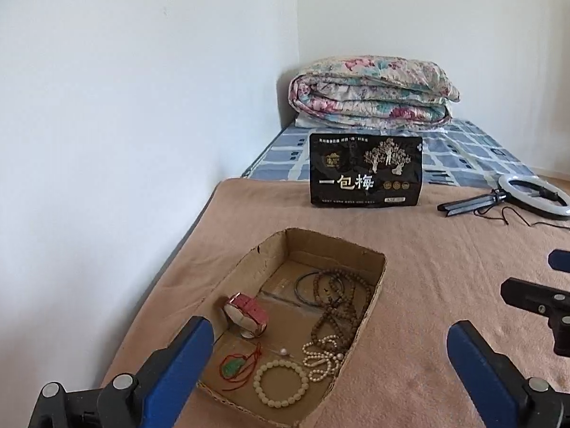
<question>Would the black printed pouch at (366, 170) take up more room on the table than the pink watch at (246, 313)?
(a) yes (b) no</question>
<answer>(a)</answer>
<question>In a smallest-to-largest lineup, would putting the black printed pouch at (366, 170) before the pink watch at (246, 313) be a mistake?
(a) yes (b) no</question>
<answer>(a)</answer>
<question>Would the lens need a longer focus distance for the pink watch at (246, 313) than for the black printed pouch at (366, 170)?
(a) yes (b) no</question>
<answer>(b)</answer>
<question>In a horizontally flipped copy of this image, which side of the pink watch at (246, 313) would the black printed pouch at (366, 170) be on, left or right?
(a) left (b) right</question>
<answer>(a)</answer>
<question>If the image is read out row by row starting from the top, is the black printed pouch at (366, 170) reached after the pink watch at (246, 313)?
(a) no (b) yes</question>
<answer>(a)</answer>
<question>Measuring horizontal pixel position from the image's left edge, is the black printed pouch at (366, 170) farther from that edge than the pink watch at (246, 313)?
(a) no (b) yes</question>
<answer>(b)</answer>
